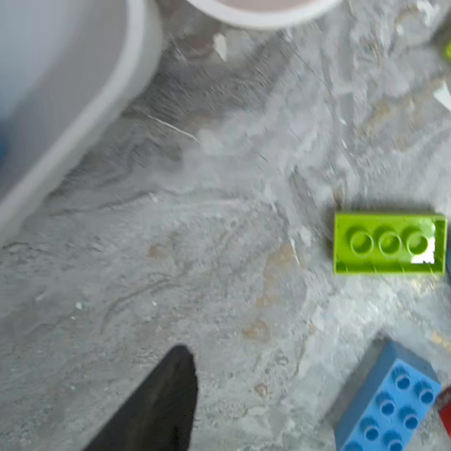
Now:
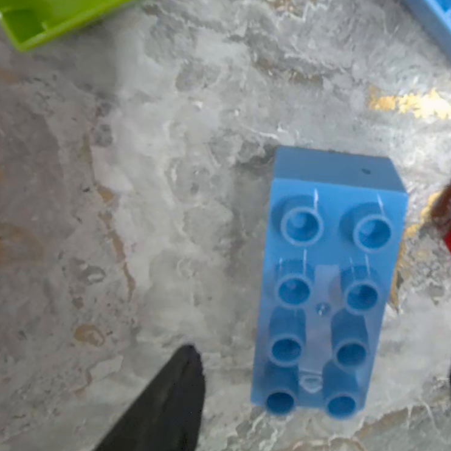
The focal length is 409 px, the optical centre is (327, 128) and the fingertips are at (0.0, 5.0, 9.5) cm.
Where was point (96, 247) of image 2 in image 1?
[292, 349]
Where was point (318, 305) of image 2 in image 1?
[392, 419]
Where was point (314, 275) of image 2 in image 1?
[395, 404]
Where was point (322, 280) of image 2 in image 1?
[396, 408]
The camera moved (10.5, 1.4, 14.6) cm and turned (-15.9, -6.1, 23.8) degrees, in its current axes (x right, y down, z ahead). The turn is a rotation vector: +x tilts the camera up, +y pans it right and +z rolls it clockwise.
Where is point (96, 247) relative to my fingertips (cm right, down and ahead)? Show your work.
Match in image 1: (292, 349)
Lens distortion: small
Corrected for the turn = (292, 349) rotated by (15.9, 6.1, -23.8) degrees = (398, 210)
Parallax in x = 398 - 96 = 302 px
Pixels from centre = 398 - 327 = 71 px
Depth = (focal length × move right - pixels from centre × move ahead) / parallax = (409 × 10.5 - 71 × 14.6) / 302 = (4294.5 - 1036.6) / 302 = 3257.9 / 302 = 10.8 cm
Right of the camera ≈ -6.1 cm
Down from the camera ≈ 2.9 cm
From the fingertips = (right, down, depth) - fingertips = (-6.1, 2.9, 10.8) - (0.0, 5.0, 9.5) = (-6.1, -2.1, 1.3) cm
Would closing now pinch that exact spot? no
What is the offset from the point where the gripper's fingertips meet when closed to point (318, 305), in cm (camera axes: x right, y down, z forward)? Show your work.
Match in image 1: (392, 419)
Lens distortion: small
Corrected for the turn = (392, 419) rotated by (15.9, 6.1, -23.8) degrees = (506, 230)
Parallax in x = 506 - 318 = 188 px
Pixels from centre = 506 - 327 = 179 px
Depth = (focal length × move right - pixels from centre × move ahead) / parallax = (409 × 10.5 - 179 × 14.6) / 188 = (4294.5 - 2613.4) / 188 = 1681.1 / 188 = 8.9 cm
Right of the camera ≈ -0.2 cm
Down from the camera ≈ 3.6 cm
From the fingertips = (right, down, depth) - fingertips = (-0.2, 3.6, 8.9) - (0.0, 5.0, 9.5) = (-0.2, -1.4, -0.6) cm
Would closing now pinch that exact spot? maybe
